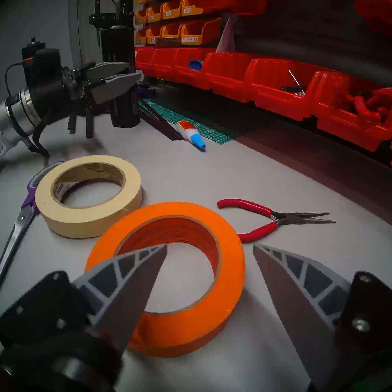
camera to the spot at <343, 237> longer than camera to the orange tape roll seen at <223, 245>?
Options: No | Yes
Yes
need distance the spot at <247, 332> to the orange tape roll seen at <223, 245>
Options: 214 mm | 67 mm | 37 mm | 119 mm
67 mm
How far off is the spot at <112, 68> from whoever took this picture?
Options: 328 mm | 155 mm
328 mm
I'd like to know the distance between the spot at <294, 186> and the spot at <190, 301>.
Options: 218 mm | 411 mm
218 mm
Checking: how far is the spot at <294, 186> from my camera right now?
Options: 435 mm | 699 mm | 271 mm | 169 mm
271 mm
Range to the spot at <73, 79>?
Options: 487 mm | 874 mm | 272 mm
272 mm
